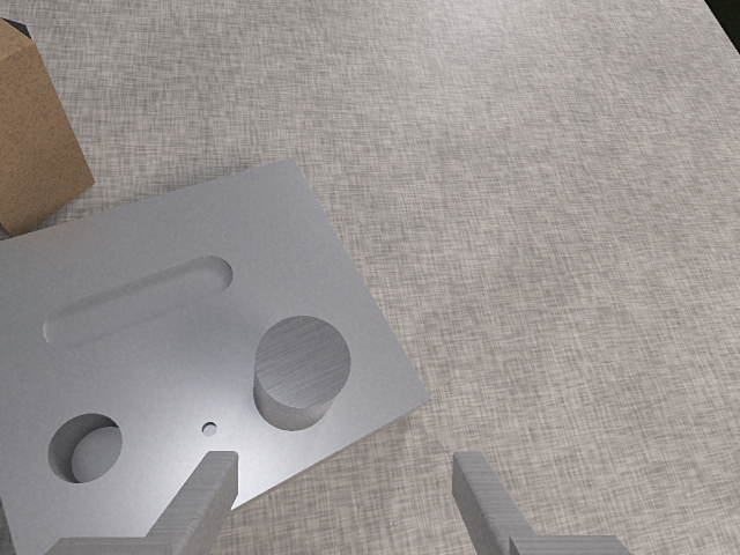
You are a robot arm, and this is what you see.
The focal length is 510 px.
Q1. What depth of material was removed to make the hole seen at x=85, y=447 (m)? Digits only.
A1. 0.031

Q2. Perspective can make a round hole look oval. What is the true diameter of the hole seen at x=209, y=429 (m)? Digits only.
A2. 0.006

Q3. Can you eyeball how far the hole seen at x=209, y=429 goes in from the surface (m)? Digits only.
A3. 0.007

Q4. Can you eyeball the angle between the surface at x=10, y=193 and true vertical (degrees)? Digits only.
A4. 0

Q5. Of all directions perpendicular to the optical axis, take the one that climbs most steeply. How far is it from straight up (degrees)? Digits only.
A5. 61

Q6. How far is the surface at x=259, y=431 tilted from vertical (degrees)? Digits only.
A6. 90

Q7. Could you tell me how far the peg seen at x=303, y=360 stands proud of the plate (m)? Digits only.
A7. 0.047

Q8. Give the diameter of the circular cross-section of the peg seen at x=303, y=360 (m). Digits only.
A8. 0.036

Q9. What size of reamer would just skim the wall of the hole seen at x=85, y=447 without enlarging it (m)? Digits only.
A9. 0.027

